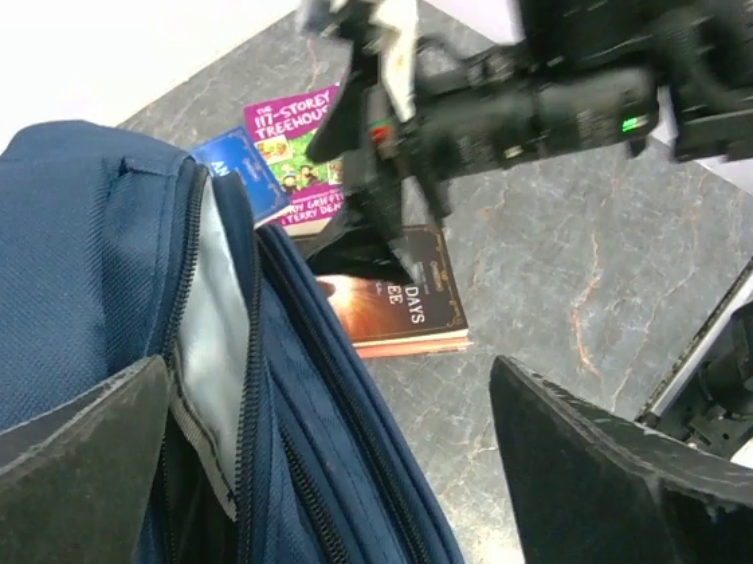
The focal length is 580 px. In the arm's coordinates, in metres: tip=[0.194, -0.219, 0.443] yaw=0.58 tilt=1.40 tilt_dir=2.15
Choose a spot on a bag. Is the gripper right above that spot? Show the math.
Bag: pixel (116, 267)
Where the gripper would land: (335, 549)
Gap right in the picture: about -0.063 m
Gap up in the picture: about 0.034 m
Picture right, in the arm's axes = (cos(yaw), sin(yaw)) = (cos(0.58), sin(0.58)) = (0.836, 0.548)
Picture up, in the arm's axes = (-sin(yaw), cos(yaw)) = (-0.548, 0.836)
Move = gap right * picture right + gap up * picture up = -0.063 * (0.836, 0.548) + 0.034 * (-0.548, 0.836) = (-0.071, -0.006) m
New position = tip + move = (0.194, -0.219) + (-0.071, -0.006) = (0.123, -0.225) m
Length of the move = sqrt((-0.071)^2 + (-0.006)^2) = 0.071 m
Lined up (within 0.02 m)? 0.071 >= 0.02, so no
